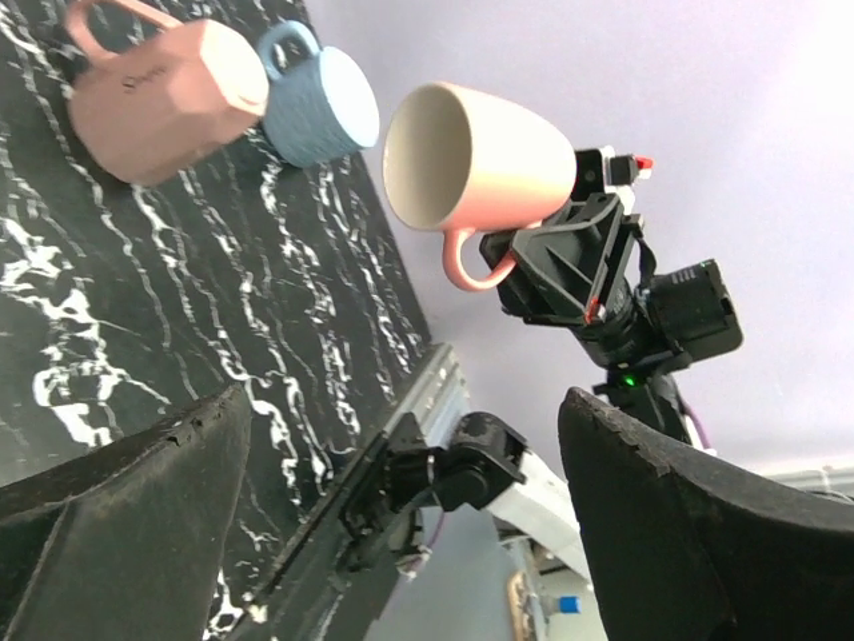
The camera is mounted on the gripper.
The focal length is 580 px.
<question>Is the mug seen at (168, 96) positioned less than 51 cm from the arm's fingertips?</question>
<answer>Yep</answer>
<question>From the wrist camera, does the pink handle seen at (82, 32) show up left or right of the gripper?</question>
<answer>Left</answer>
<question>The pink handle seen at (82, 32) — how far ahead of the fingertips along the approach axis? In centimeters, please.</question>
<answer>30.7 cm</answer>
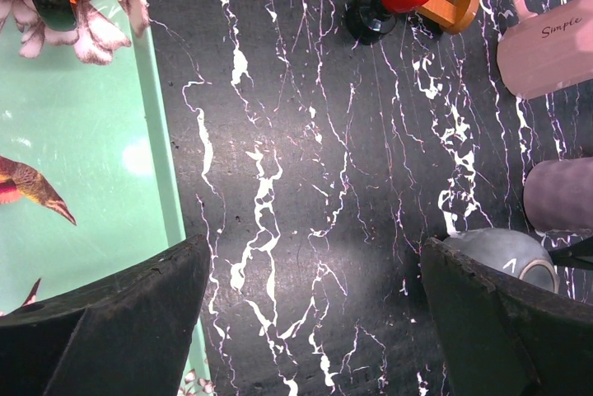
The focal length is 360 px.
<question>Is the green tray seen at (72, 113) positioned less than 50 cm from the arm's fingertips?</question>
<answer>Yep</answer>
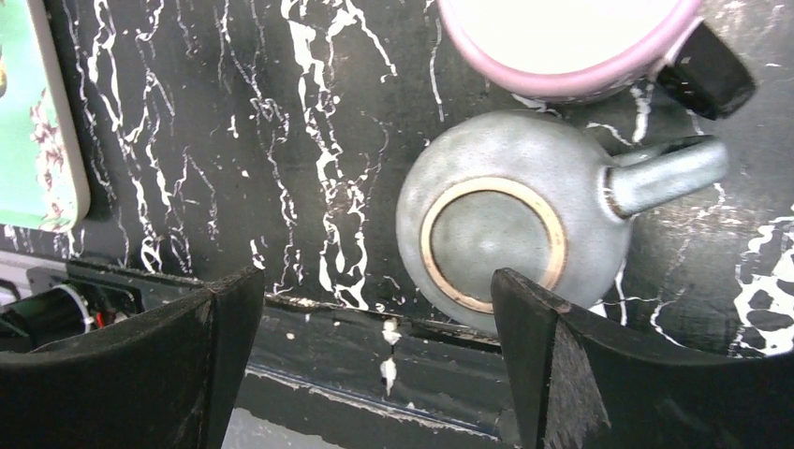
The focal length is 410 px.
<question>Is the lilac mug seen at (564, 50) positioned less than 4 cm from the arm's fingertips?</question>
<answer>Nope</answer>
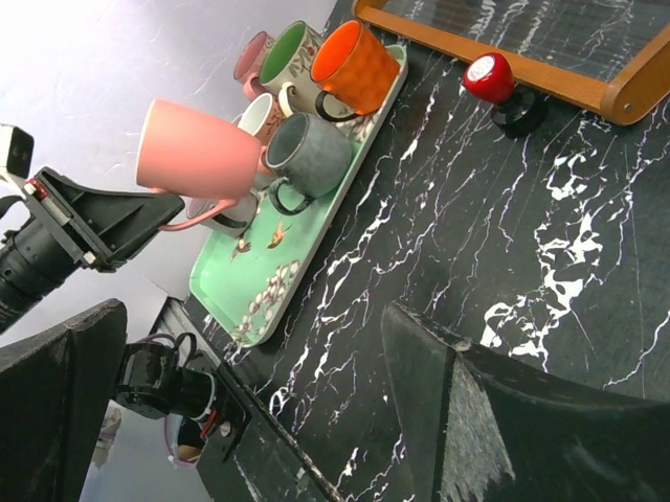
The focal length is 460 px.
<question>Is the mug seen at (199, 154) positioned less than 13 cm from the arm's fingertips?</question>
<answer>Nope</answer>
